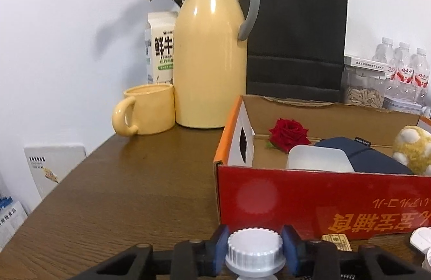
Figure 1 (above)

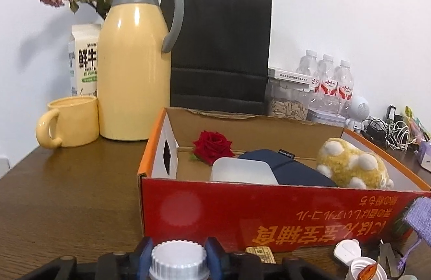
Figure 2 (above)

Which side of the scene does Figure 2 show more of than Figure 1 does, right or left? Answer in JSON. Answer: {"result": "right"}
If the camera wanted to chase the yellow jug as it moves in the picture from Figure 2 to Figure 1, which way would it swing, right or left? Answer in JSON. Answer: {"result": "right"}
